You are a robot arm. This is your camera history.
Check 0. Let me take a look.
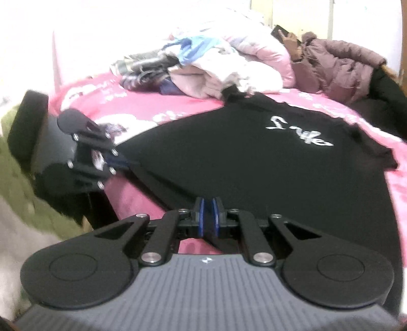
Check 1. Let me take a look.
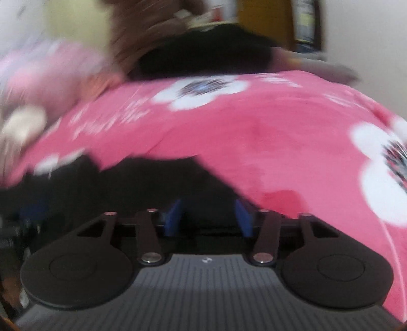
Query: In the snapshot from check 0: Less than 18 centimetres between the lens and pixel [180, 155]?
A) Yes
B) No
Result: B
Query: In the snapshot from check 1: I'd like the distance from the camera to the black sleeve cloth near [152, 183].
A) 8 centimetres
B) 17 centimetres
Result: B
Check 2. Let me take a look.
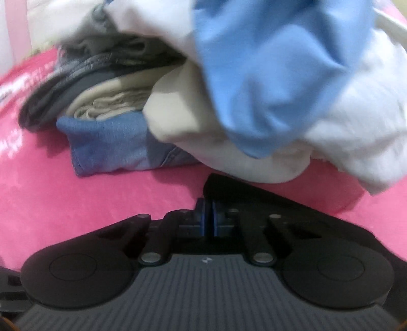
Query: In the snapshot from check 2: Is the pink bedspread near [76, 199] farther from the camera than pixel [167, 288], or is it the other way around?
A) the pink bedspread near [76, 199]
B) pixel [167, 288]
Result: A
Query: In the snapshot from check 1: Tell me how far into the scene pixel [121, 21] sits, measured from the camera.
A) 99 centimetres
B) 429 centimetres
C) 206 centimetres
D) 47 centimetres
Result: D
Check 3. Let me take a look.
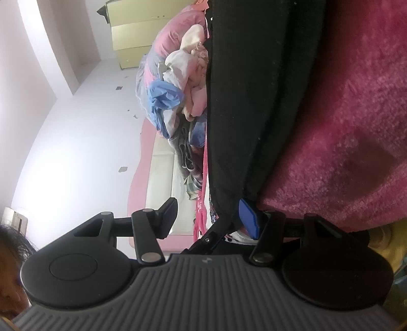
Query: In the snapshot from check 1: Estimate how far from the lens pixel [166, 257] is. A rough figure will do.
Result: 6 centimetres
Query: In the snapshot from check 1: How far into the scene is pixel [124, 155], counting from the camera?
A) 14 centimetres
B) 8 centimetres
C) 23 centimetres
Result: C
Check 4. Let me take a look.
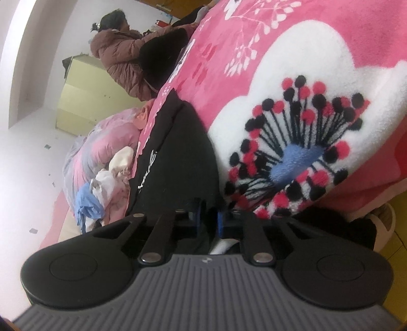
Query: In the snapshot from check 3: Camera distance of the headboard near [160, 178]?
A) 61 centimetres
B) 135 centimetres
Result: B
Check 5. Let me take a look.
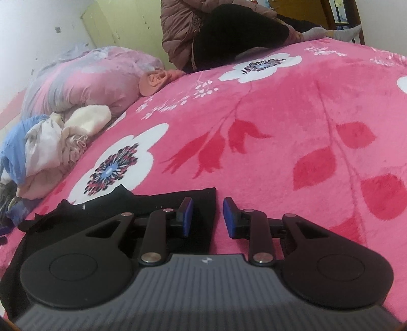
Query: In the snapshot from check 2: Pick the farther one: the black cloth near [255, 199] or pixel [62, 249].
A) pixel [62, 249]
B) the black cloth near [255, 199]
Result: B
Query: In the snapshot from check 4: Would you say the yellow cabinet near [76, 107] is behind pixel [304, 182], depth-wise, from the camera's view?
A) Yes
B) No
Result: A
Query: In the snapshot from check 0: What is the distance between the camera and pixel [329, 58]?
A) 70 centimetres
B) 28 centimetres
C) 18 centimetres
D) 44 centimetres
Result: A
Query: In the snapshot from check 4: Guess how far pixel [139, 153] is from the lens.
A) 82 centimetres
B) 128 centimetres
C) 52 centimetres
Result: A
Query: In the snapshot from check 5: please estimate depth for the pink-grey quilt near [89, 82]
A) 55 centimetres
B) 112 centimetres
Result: A
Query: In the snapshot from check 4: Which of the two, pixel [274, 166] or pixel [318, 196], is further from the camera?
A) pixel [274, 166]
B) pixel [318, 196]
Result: A
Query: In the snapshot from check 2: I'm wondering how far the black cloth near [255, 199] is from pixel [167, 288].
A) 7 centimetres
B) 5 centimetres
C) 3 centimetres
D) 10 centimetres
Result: D
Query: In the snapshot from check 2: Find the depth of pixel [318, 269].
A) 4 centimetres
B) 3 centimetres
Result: A
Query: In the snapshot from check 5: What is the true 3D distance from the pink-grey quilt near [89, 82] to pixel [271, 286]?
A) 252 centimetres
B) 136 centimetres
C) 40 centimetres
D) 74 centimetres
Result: D
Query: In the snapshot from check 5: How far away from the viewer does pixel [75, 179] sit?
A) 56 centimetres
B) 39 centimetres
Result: B
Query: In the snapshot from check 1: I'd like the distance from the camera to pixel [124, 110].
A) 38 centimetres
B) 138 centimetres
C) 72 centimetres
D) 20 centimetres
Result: A
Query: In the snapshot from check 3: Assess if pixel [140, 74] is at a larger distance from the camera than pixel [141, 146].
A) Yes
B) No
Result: B
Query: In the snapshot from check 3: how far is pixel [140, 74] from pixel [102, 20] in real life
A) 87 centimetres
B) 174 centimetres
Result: B
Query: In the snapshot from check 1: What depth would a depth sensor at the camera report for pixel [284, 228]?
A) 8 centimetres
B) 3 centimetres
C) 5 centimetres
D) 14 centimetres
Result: A
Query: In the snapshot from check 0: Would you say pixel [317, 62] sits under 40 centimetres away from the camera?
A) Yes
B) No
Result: B
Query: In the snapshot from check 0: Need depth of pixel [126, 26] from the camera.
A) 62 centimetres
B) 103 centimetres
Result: B
